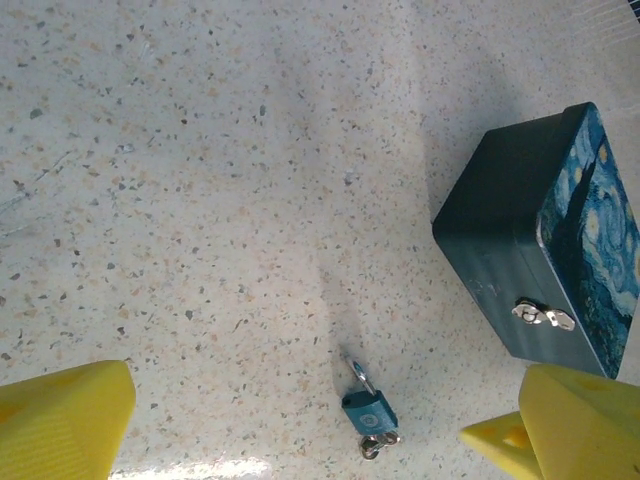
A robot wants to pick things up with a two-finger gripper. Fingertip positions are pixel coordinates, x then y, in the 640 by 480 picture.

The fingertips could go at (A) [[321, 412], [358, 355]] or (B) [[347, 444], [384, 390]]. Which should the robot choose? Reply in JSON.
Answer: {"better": "B", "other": "slips"}

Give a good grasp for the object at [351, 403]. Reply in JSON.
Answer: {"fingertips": [[339, 440], [385, 390]]}

